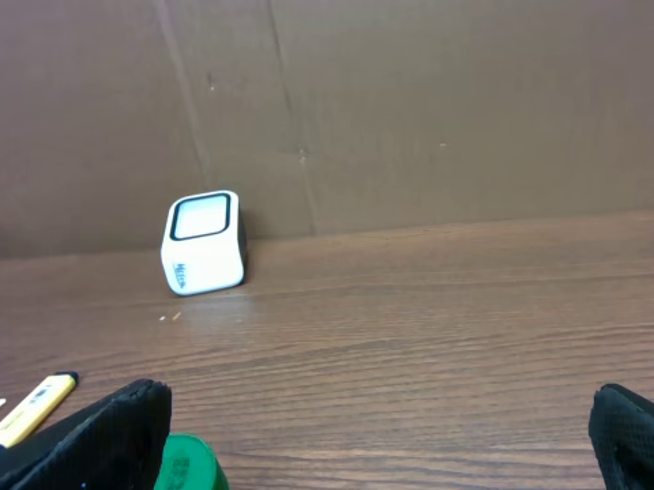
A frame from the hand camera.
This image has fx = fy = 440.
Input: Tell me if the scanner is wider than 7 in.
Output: No
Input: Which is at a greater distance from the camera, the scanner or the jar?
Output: The scanner
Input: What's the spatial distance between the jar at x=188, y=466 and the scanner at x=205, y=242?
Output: 13.5 in
